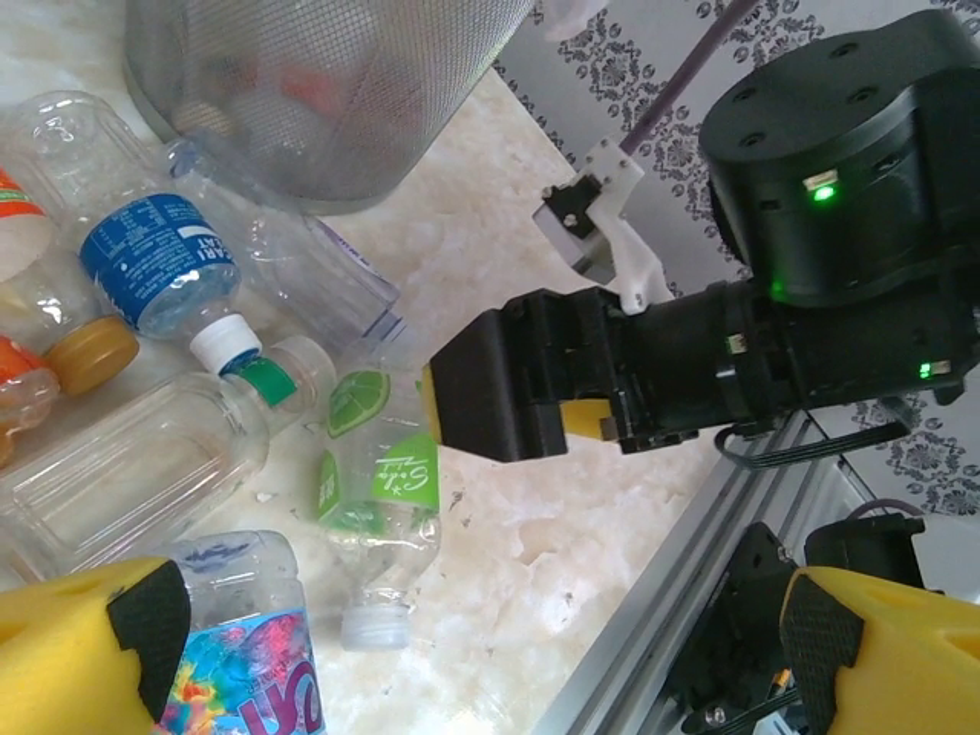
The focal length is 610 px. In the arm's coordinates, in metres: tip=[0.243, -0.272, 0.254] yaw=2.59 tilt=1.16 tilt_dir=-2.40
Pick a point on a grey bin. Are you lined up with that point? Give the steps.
Grey bin: at (322, 92)
Where the gripper would land, going straight down: (226, 703)
Error right in the image ≈ -0.032 m (measured parallel to the ground, though from here the point appears right of the landing spot)
Error up in the image ≈ 0.300 m
Image right, in the arm's axes = (cos(yaw), sin(yaw)) = (cos(2.59), sin(2.59)) = (-0.852, 0.524)
Image up, in the arm's axes = (-sin(yaw), cos(yaw)) = (-0.524, -0.852)
Move = error right × image right + error up × image up = -0.032 × (-0.852, 0.524) + 0.300 × (-0.524, -0.852) = (-0.130, -0.272) m
Target = tip + move = (0.243, -0.272) + (-0.130, -0.272) = (0.113, -0.544) m
Length of the move = √((-0.130)² + (-0.272)²) = 0.301 m
Lined up (within 0.02 m)? 0.301 ≥ 0.02, so no
